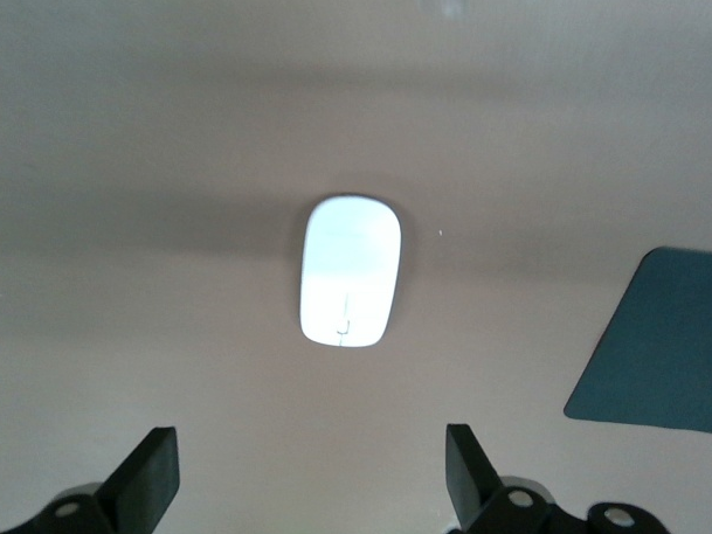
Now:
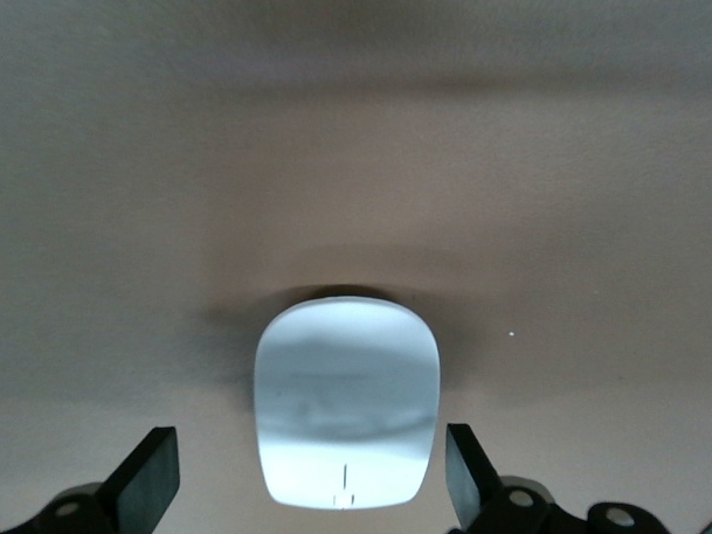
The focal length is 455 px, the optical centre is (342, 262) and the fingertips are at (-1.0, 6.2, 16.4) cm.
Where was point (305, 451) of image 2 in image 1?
[327, 281]
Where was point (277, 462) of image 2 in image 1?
[311, 289]
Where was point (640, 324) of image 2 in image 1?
[510, 234]
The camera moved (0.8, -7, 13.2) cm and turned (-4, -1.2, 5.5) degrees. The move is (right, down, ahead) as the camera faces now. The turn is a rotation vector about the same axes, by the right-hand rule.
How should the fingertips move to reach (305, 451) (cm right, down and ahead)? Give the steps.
Match in image 1: (327, 281)
Lens distortion: small
Corrected for the turn = (327, 281) rotated by (4, 1.2, -5.5) degrees = (337, 250)
Shift in y = 250 − 451 = -201 px
Pixels from centre = 250 − 262 = -12 px
Depth = (focal length × move down − pixels from centre × move ahead) / shift = (455 × (-7) − (-12) × 13.2) / (-201) = (-3185 − (-158.4)) / (-201) = -3026.6 / (-201) = 15.1 cm
Right of the camera = (x − centre x) × depth / focal length = (305 − 342) × 15.1 / 455 = -1.2 cm
Down from the camera = (y − centre y) × depth / focal length = (451 − 262) × 15.1 / 455 = 6.3 cm
Offset = (right, down, depth) − fingertips = (-1.2, 6.3, 15.1) − (-1.0, 6.2, 16.4) = (-0.2, 0.1, -1.3) cm
Between the fingers? yes
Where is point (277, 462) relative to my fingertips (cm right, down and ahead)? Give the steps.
Match in image 1: (311, 289)
Lens distortion: small
Corrected for the turn = (311, 289) rotated by (4, 1.2, -5.5) degrees = (322, 260)
Shift in y = 260 − 462 = -202 px
Pixels from centre = 260 − 262 = -2 px
Depth = (focal length × move down − pixels from centre × move ahead) / shift = (455 × (-7) − (-2) × 13.2) / (-202) = (-3185 − (-26.4)) / (-202) = -3158.6 / (-202) = 15.6 cm
Right of the camera = (x − centre x) × depth / focal length = (277 − 342) × 15.6 / 455 = -2.2 cm
Down from the camera = (y − centre y) × depth / focal length = (462 − 262) × 15.6 / 455 = 6.9 cm
Offset = (right, down, depth) − fingertips = (-2.2, 6.9, 15.6) − (-1.0, 6.2, 16.4) = (-1.2, 0.7, -0.8) cm
Between the fingers? yes
